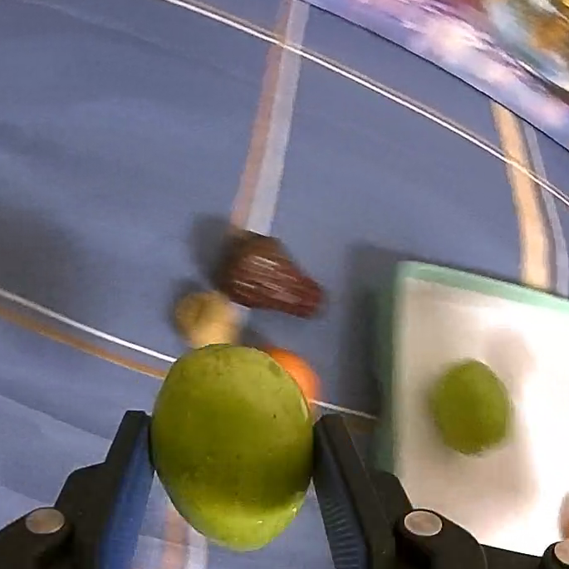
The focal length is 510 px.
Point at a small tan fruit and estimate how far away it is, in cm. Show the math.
Pixel: (207, 317)
Edges: (174, 322), (238, 313)
Apparent span = sqrt((238 - 174)^2 + (322 - 313)^2) = 65 px
Actual span: about 2.7 cm
Distance = focal length * actual span / apparent span = 510 * 2.7 / 65 = 21.2 cm
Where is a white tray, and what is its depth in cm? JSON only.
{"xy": [518, 326], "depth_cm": 28.5}
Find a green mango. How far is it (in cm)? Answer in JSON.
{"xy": [232, 446], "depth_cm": 9.9}
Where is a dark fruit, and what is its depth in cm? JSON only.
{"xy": [269, 280], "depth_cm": 21.5}
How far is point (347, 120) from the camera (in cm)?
29.6
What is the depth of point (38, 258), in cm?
21.0
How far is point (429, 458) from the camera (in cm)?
23.5
